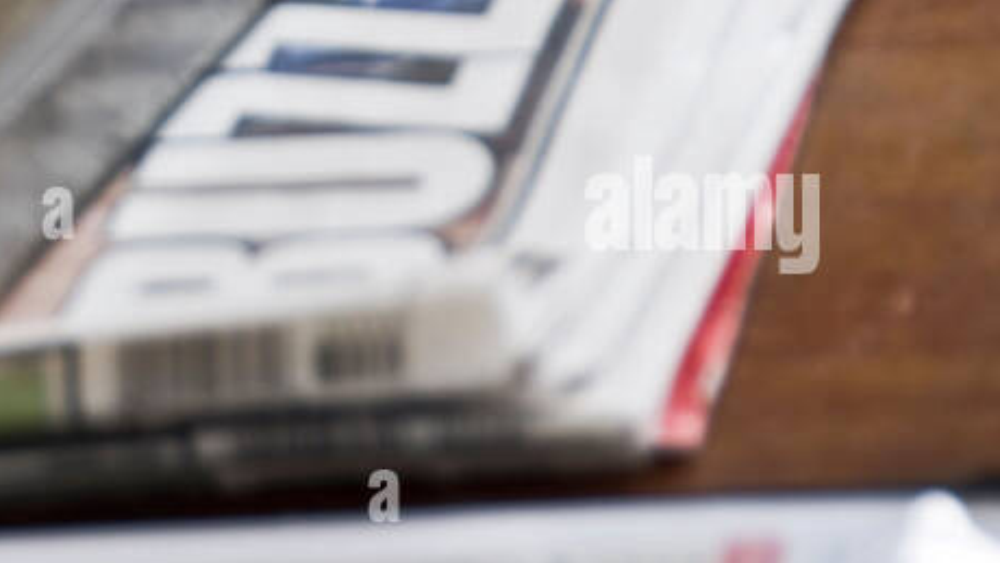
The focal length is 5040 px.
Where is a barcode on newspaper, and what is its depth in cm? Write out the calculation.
Pixel: (248, 364)
Opposite edges: (109, 377), (403, 348)
Size in pixels = √((403 − 109)² + (377 − 348)²) = 295 px
True size ≈ 5.3 cm
Distance from the camera = focal length × true size ÷ size in pixels = 5040 × 5.3 ÷ 295 = 90.5 cm
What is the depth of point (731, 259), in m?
0.96
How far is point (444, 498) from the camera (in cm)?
90.4
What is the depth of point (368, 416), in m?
0.91
